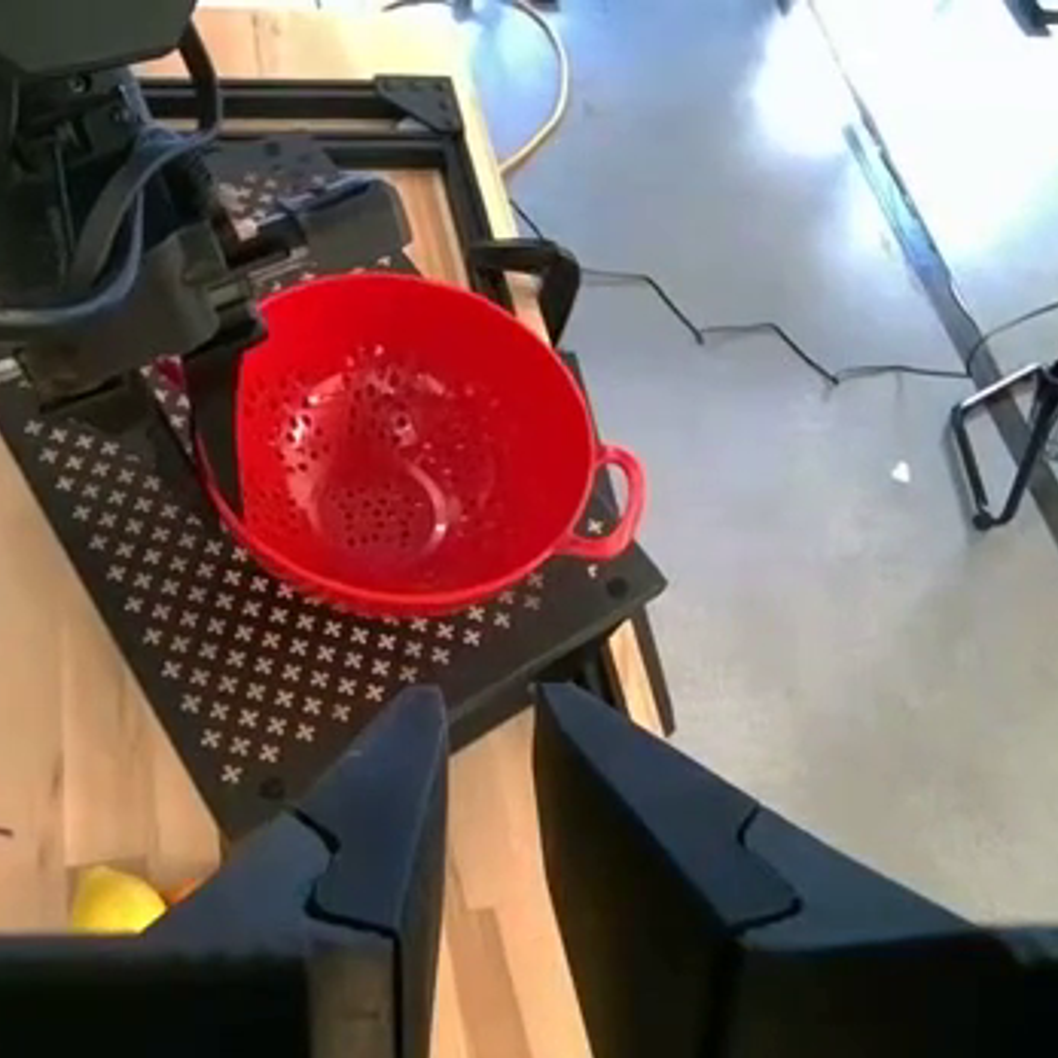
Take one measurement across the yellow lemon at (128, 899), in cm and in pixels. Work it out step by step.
Physical size ≈ 3.8 cm
Endpoints: (74, 899), (160, 899)
Size in the image = 160 - 74 = 86 px
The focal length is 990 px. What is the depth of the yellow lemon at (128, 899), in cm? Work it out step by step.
Depth = focal length * physical size / size in the image = 990 * 3.8 / 86 = 43.7 cm
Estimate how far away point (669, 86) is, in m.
2.200
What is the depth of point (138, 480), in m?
0.424
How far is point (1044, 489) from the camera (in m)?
1.790
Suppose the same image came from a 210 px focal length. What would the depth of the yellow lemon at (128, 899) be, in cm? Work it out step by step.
Depth = focal length * physical size / size in the image = 210 * 3.8 / 86 = 9.3 cm
